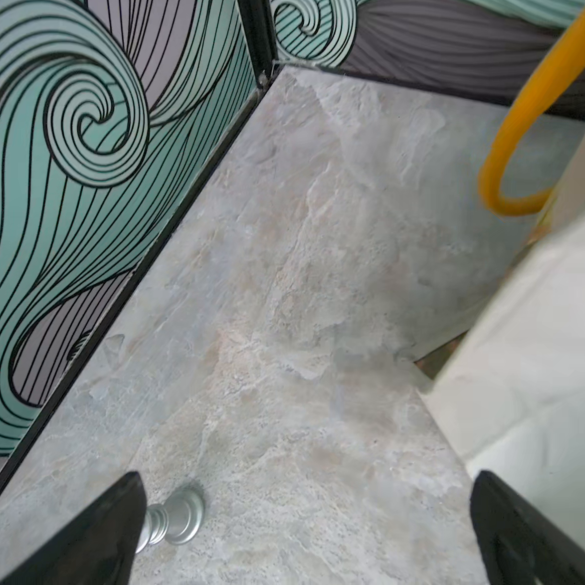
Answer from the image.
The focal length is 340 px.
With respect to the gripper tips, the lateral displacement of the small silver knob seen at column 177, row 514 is 9.2 cm to the left.
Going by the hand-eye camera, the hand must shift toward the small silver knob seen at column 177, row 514 down.
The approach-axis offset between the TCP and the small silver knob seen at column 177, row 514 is 8.4 cm.
